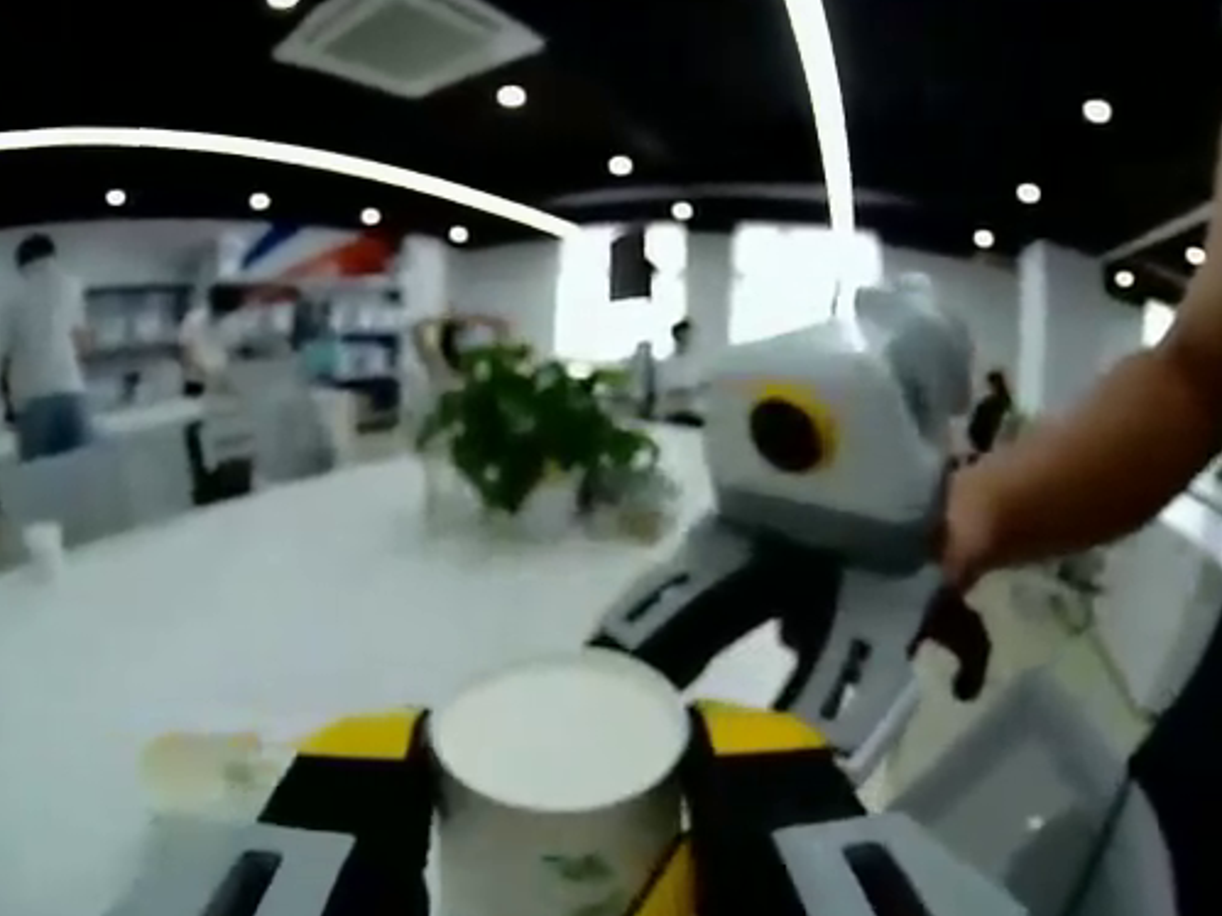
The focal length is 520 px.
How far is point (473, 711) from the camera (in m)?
0.098
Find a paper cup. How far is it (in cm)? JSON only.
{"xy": [559, 753], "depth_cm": 8.6}
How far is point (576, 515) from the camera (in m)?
0.896
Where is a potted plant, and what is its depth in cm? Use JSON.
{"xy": [527, 429], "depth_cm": 73.5}
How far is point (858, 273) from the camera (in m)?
4.091
